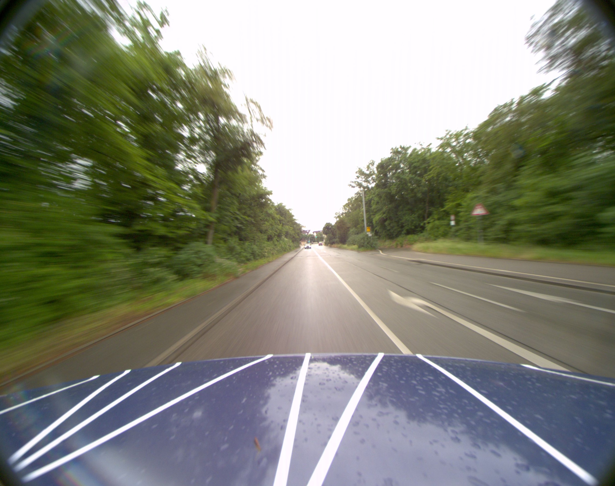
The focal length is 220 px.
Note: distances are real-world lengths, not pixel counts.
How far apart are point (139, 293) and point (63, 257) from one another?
1.88 m

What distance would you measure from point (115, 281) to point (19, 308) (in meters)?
1.81

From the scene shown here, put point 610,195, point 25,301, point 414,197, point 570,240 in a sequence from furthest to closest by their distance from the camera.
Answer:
point 414,197
point 570,240
point 610,195
point 25,301

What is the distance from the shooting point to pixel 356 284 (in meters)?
8.36

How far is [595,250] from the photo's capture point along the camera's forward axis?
854 cm

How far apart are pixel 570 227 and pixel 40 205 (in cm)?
1808

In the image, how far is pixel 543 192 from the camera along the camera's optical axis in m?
10.9

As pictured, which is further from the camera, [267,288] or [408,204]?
[408,204]

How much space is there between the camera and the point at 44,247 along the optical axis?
4.80m

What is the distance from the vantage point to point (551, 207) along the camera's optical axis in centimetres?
1091

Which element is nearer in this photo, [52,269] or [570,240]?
[52,269]

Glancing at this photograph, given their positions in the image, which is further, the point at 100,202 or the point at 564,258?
the point at 564,258

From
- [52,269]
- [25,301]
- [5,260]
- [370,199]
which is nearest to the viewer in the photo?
[5,260]

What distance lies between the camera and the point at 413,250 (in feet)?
75.2

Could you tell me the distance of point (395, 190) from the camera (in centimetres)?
3331

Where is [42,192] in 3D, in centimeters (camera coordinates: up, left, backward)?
(132, 663, -537)

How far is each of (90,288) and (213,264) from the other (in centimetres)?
511

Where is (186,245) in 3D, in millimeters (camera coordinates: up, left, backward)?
(-11, 6136, -10809)

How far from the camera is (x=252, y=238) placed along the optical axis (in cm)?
1815

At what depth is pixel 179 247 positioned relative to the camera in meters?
9.64

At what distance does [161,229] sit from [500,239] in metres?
19.2

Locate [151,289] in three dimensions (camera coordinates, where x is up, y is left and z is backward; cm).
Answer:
(-143, 506, -696)

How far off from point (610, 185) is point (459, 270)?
19.5ft
